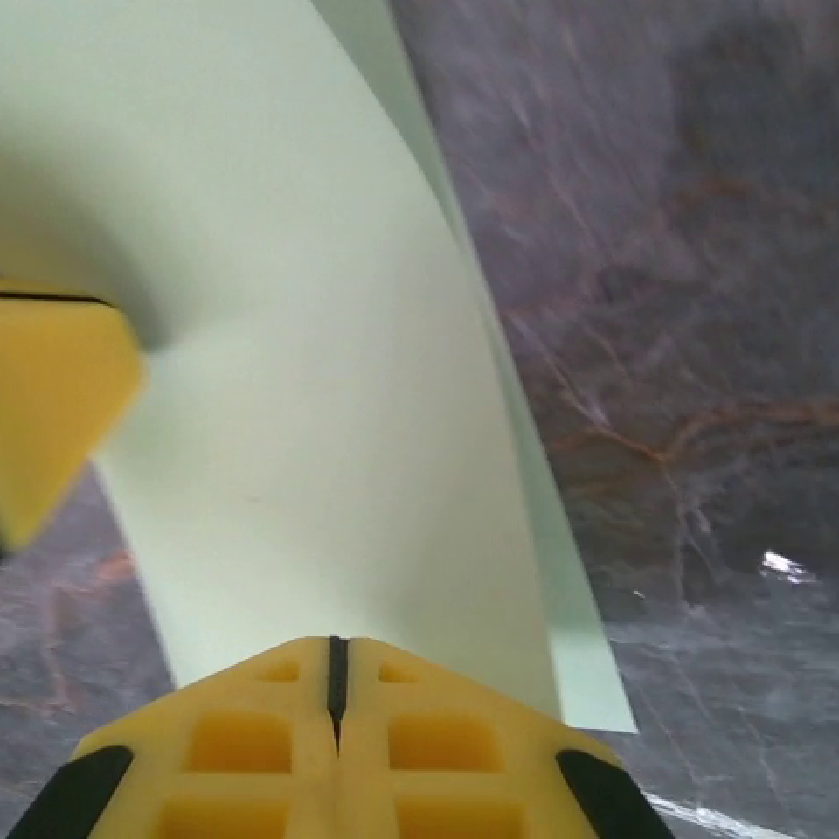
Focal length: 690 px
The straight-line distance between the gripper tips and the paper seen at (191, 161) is 81 millimeters.
